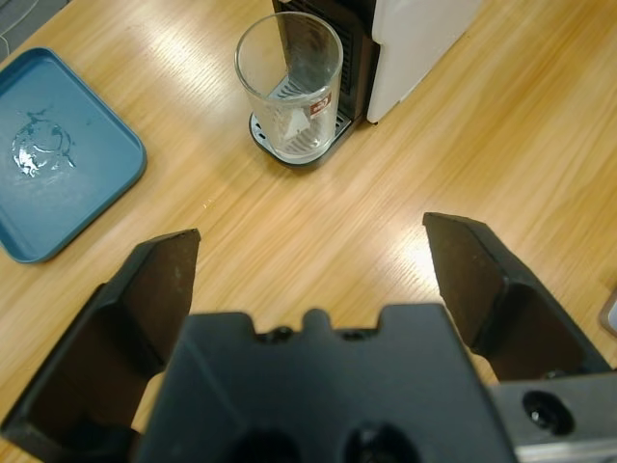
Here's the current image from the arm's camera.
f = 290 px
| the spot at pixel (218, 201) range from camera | 0.288 m. |
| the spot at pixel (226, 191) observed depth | 0.290 m. |
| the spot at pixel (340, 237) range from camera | 0.276 m. |
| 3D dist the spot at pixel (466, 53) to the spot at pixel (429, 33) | 0.108 m. |
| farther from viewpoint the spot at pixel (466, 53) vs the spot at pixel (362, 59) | The spot at pixel (466, 53). |
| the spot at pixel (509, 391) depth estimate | 0.048 m. |
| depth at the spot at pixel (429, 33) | 0.237 m. |
